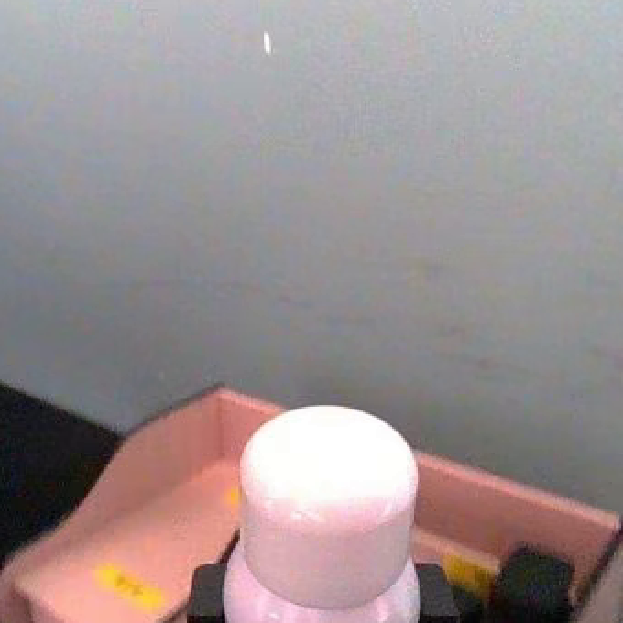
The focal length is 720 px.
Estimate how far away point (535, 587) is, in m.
0.291
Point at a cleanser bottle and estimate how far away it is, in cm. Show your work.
Location: (319, 583)
Opposite edges: (225, 577), (414, 575)
Span in pixels = √((414 - 225)² + (577 - 575)²) = 189 px
Real span ≈ 3.7 cm
Distance = focal length × real span / span in pixels = 720 × 3.7 / 189 = 14.1 cm
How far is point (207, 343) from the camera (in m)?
0.629
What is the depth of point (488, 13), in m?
0.398
